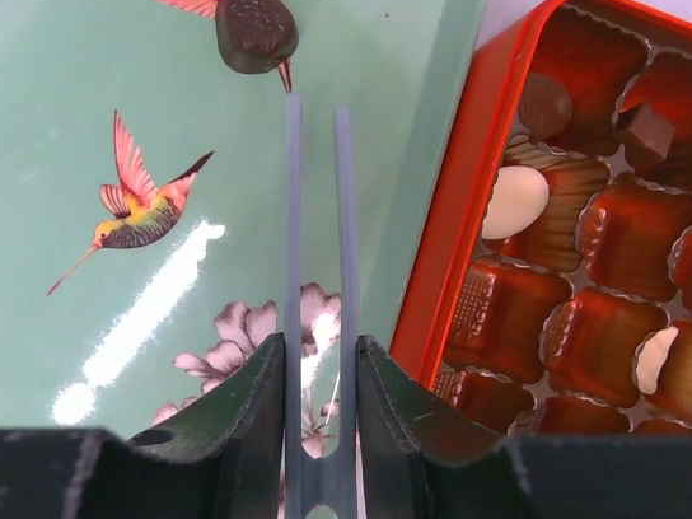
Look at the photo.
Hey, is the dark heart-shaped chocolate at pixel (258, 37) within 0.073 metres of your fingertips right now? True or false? false
